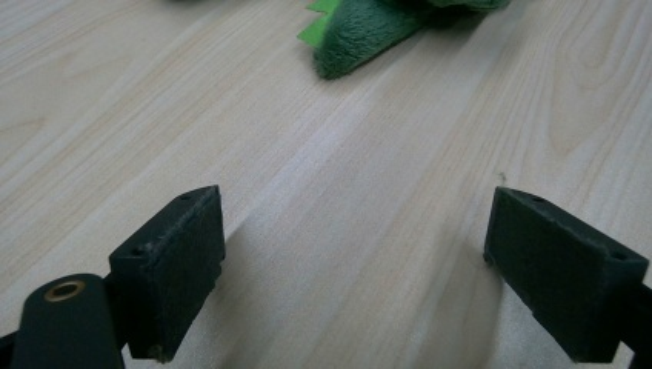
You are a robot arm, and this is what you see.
> What is the distance between the camera and the spot at pixel [43, 106]?
5.1in
> What distance is there between the garment at [362, 31] and the spot at pixel [160, 252]?
4.3in
> Between the spot at pixel [617, 71] and the spot at pixel [160, 252], which is at greater depth?
The spot at pixel [617, 71]
> Say the depth of the garment at [362, 31].
5.1in
> camera to the spot at pixel [77, 134] distance pls
4.9in
> What is the depth value of the spot at pixel [252, 28]?
6.0in
